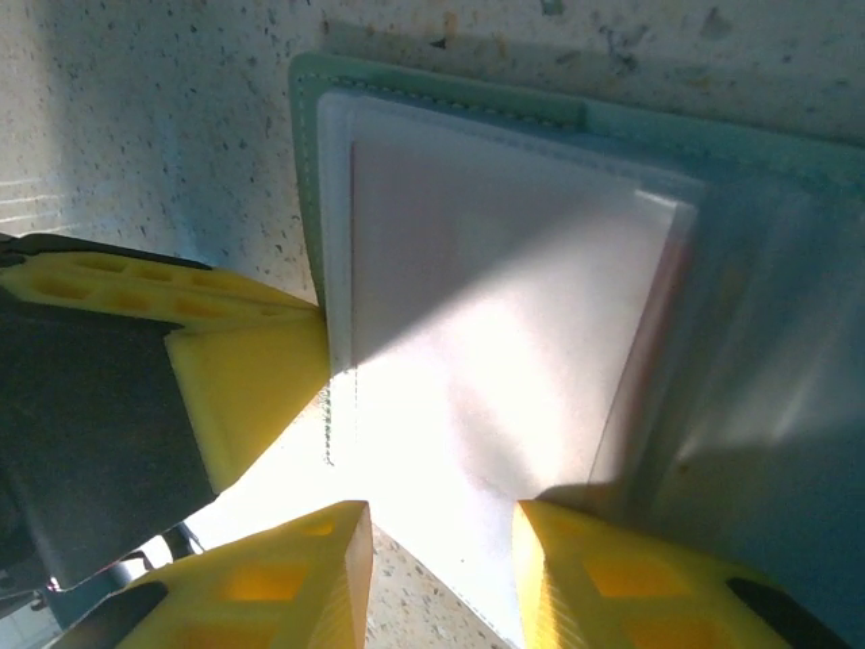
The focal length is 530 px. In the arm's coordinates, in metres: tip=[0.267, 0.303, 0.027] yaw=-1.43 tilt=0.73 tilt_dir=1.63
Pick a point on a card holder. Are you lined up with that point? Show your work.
Card holder: pixel (473, 95)
Where the gripper would land, going straight down: (479, 495)
Error right in the picture ≈ -0.007 m
Error up in the picture ≈ 0.070 m
Picture right, in the arm's axes = (cos(yaw), sin(yaw)) = (cos(-1.43), sin(-1.43)) = (0.140, -0.990)
Picture up, in the arm's axes = (-sin(yaw), cos(yaw)) = (0.990, 0.140)
Move = error right · picture right + error up · picture up = -0.007 · (0.140, -0.990) + 0.070 · (0.990, 0.140) = (0.068, 0.017) m
Goal = tip + move = (0.267, 0.303) + (0.068, 0.017) = (0.335, 0.320) m
Length of the move = √(0.068² + 0.017²) = 0.070 m
Lined up (within 0.02 m)? 0.070 ≥ 0.02, so no
